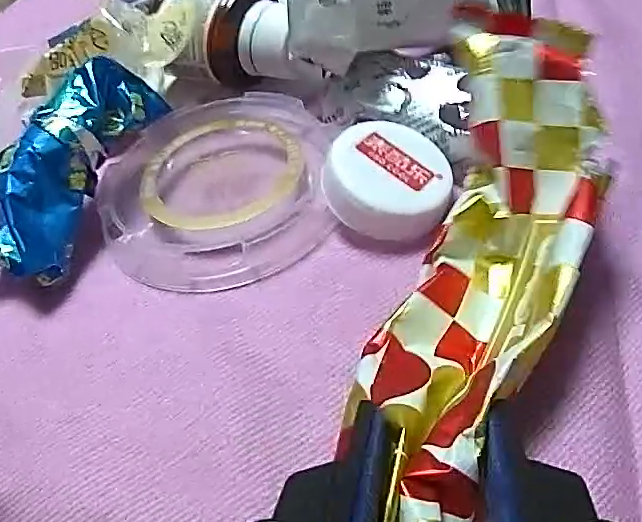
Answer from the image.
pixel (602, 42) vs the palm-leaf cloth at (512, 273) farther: not visible
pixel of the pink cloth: (198, 437)
